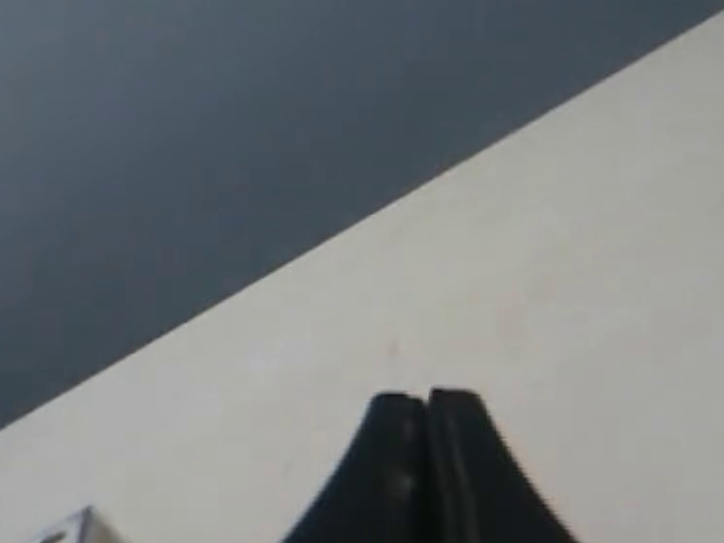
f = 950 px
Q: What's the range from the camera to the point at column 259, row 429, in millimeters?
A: That's 558 millimeters.
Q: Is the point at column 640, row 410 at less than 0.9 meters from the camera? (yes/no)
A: Yes
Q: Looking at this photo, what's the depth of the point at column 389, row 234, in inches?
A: I'd say 26.0 inches.
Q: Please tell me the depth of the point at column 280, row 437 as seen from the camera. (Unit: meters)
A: Around 0.540 meters.
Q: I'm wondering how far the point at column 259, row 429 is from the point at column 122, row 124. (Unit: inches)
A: Looks like 19.6 inches.
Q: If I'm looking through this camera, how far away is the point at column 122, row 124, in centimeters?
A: Depth: 95.7 centimeters.
